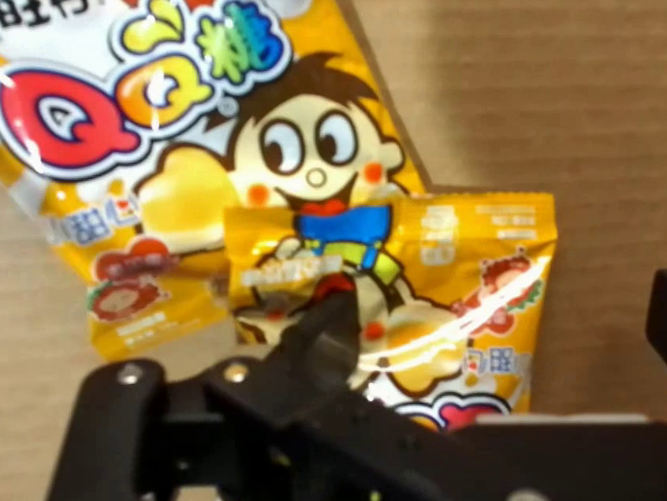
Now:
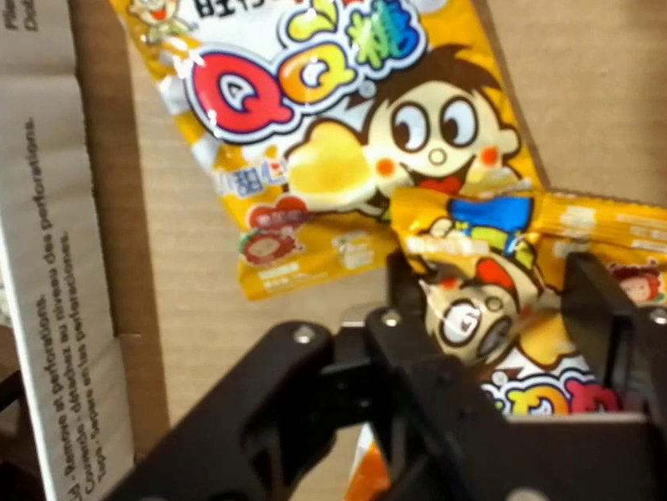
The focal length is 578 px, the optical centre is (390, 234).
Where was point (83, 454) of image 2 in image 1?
out of view
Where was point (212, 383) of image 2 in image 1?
[48, 447]
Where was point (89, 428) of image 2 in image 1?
out of view
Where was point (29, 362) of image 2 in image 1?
out of view
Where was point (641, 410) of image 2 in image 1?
on the gripper
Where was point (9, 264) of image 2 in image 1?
out of view
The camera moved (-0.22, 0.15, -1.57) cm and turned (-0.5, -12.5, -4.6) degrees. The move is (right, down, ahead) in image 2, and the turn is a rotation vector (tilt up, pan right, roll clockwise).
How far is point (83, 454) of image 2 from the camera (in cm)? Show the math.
Match in image 1: out of view, so can't triangulate
Depth ≈ 17.2 cm
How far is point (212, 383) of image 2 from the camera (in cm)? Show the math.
Match in image 1: (48, 447)
Lens distortion: small
Corrected for the turn = (48, 447) rotated by (0.5, 12.5, 4.6) degrees = (188, 400)
Parallax in x = 188 − 212 = -24 px
Pixels from centre = 188 − 390 = -202 px
Depth = (focal length × move right − pixels from centre × move ahead) / parallax = (578 × (-0.22) − (-202) × (-1.57)) / (-24) = (-127.16 − 317.14) / (-24) = -444.3 / (-24) = 18.5 cm
